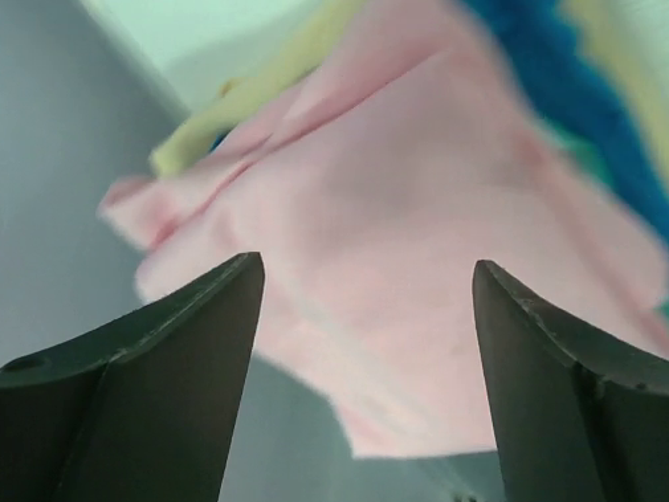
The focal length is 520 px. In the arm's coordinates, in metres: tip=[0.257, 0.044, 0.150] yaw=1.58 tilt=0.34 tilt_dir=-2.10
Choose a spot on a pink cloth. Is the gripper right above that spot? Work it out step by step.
Pink cloth: at (399, 170)
Spot straight below the gripper: (422, 149)
Error right in the picture ≈ -0.008 m
Error up in the picture ≈ -0.010 m
Picture right, in the arm's axes = (cos(yaw), sin(yaw)) = (cos(1.58), sin(1.58)) = (-0.009, 1.000)
Picture up, in the arm's axes = (-sin(yaw), cos(yaw)) = (-1.000, -0.009)
Move = error right · picture right + error up · picture up = -0.008 · (-0.009, 1.000) + (-0.010) · (-1.000, -0.009) = (0.010, -0.008) m
Target = tip + move = (0.257, 0.044) + (0.010, -0.008) = (0.267, 0.036) m
Distance to move = √(0.010² + (-0.008)²) = 0.013 m
Lined up (within 0.02 m)? 0.013 < 0.02, so yes
